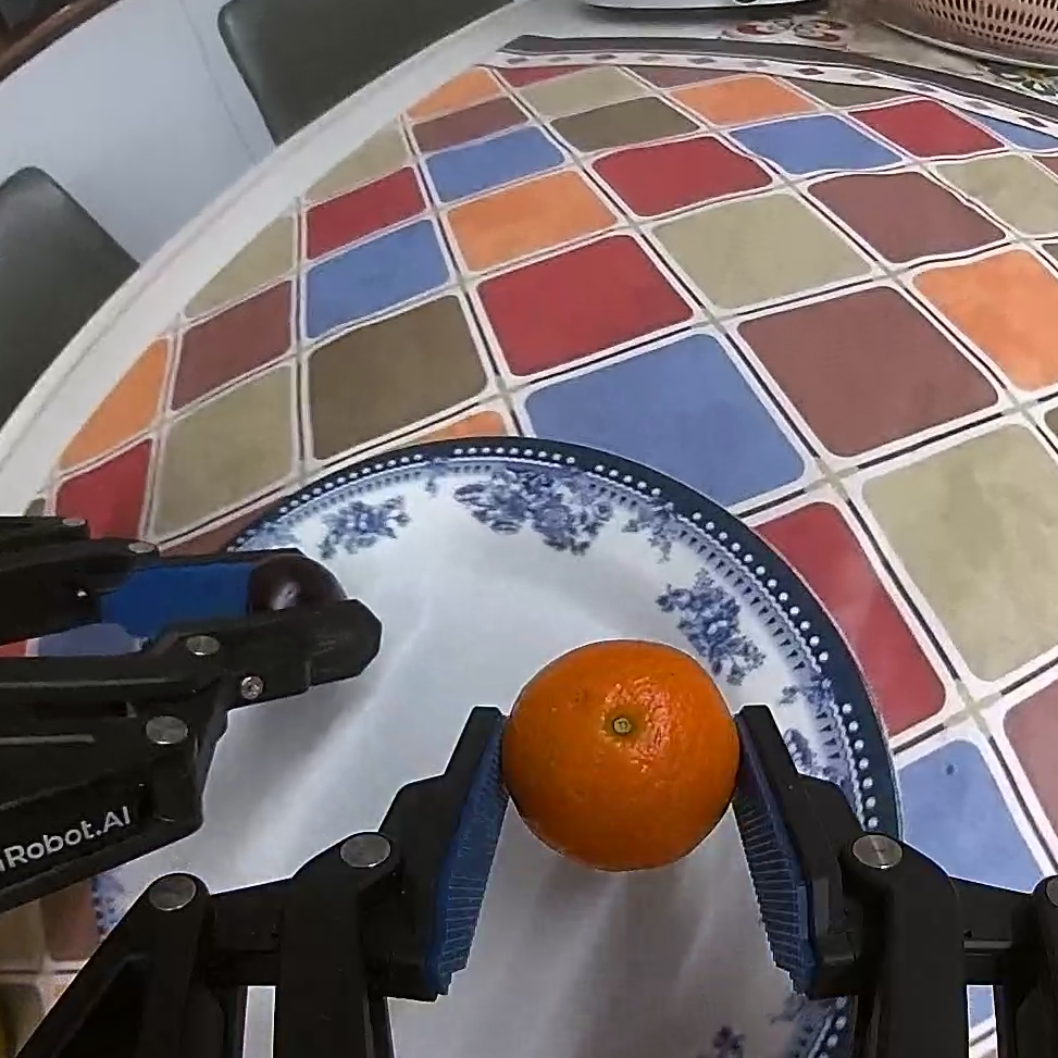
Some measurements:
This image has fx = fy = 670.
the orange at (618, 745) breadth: 3.7 cm
